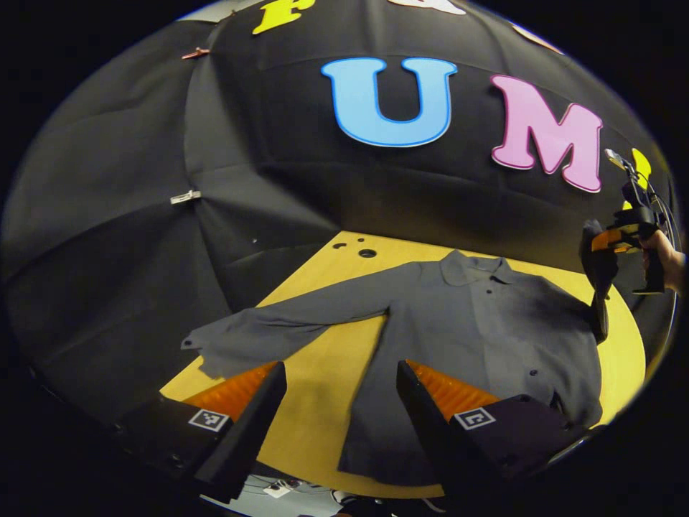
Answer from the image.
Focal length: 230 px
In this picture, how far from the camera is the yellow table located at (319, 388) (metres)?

0.264 m

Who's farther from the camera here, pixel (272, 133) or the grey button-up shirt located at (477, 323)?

pixel (272, 133)

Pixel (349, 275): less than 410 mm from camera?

no

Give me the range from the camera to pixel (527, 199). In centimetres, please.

44.7 cm

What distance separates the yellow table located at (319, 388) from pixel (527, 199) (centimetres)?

66.7 cm

